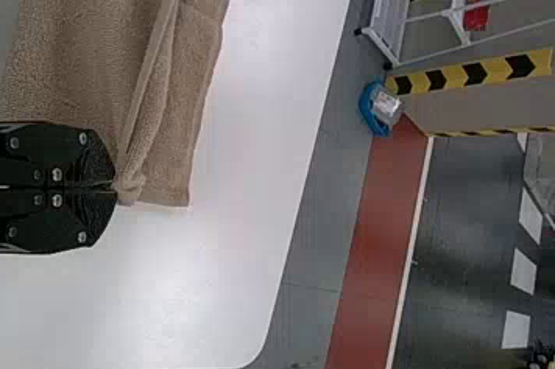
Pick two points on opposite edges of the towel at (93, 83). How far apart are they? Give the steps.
Physical size ~ 16.0 cm
Edge pixels: (5, 66), (202, 106)
Apparent size = sqrt((202 - 5)**2 + (106 - 66)**2) = 201 px
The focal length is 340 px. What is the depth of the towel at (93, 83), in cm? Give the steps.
Depth = focal length * physical size / apparent size = 340 * 16.0 / 201 = 27.1 cm
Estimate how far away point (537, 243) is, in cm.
626.0
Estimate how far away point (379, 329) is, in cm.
238.7
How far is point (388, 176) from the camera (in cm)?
232.7
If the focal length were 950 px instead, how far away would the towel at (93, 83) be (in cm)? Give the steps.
Depth = focal length * physical size / apparent size = 950 * 16.0 / 201 = 75.6 cm
